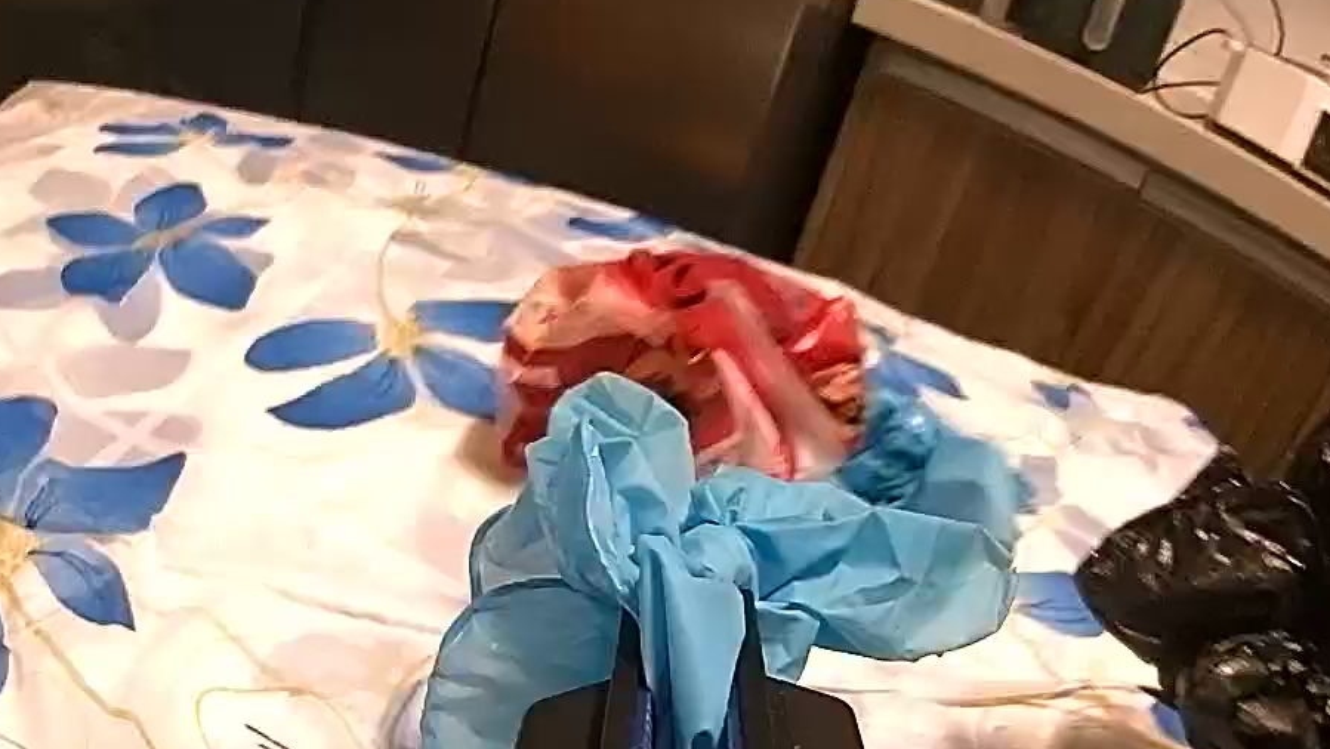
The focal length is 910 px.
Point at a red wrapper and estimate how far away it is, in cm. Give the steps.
Pixel: (761, 358)
Edges: (501, 355), (863, 370)
Size in the image = √((863 - 501)² + (370 - 355)²) = 362 px
Actual size ≈ 10.4 cm
Distance from the camera = focal length × actual size / size in the image = 910 × 10.4 / 362 = 26.1 cm
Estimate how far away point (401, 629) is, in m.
0.195
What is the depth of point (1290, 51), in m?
1.059
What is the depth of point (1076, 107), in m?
0.784
